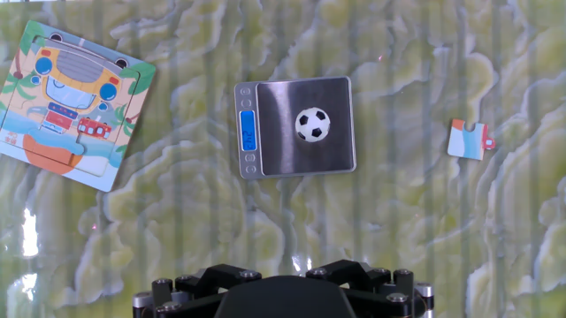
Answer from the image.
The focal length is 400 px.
Width-wise, the scale platform comes in at 13 centimeters.
The ball sits 40 centimeters from the camera.
The scale platform appears at a camera distance of 44 centimeters.
The span of the ball from edge to edge is 3 centimeters.
